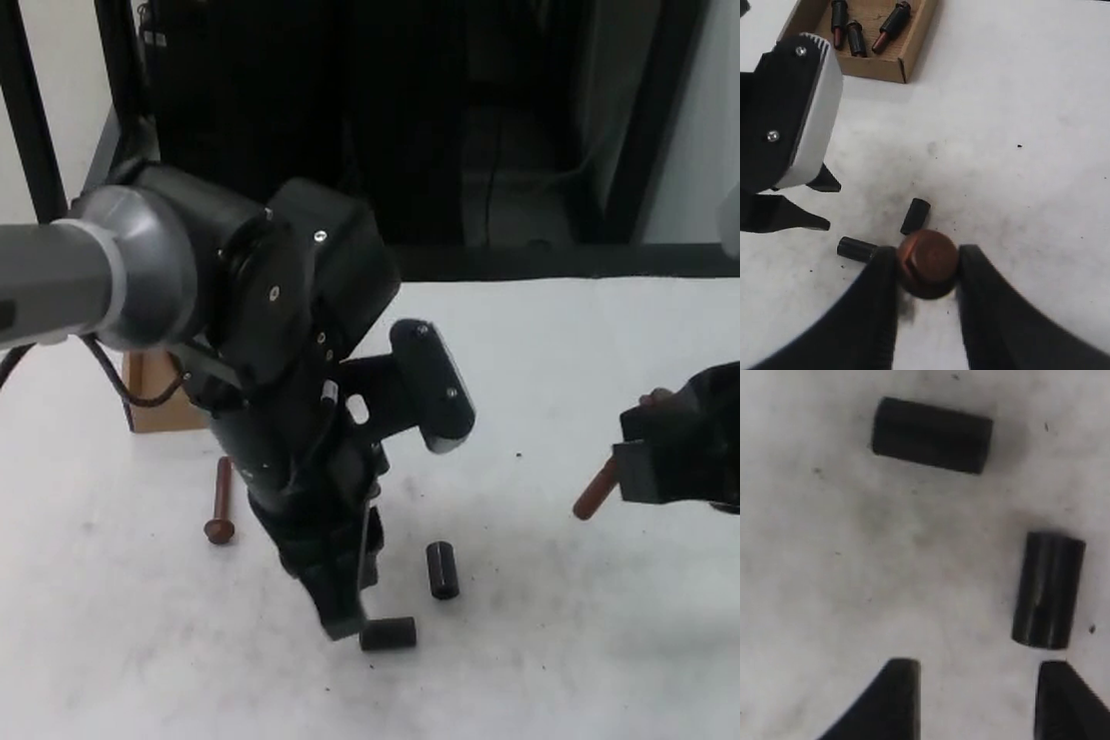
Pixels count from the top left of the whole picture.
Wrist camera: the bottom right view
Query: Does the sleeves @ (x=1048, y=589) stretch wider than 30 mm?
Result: No
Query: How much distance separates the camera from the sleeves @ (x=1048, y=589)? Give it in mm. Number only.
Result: 170
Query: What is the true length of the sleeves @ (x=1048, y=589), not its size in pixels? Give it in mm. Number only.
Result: 34
